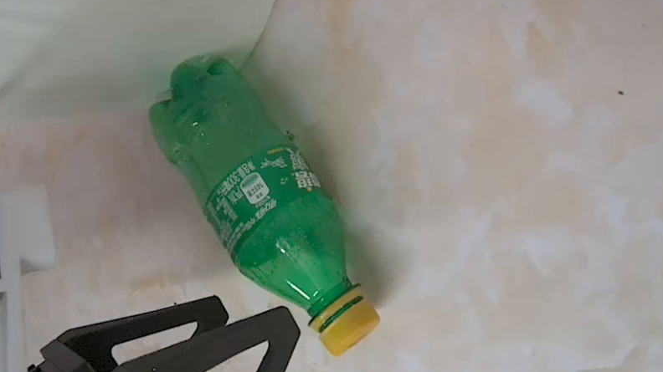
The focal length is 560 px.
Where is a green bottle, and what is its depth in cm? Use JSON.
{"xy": [267, 205], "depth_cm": 27.6}
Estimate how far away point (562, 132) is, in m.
0.231
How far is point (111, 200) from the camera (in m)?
0.452
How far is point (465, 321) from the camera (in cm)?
26.9
